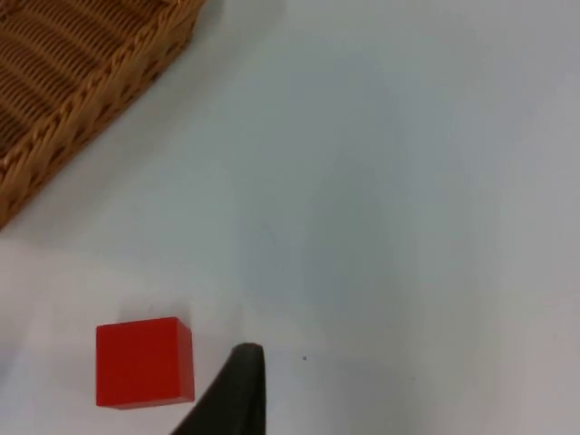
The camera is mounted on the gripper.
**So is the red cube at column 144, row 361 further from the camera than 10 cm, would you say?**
Yep.

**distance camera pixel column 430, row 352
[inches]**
Around 14.6 in.

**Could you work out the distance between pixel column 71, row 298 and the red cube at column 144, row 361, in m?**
About 0.101 m, straight-line.

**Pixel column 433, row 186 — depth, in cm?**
Approximately 41.6 cm.

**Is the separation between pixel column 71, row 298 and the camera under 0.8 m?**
Yep.

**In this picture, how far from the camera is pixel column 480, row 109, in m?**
Roughly 0.440 m.

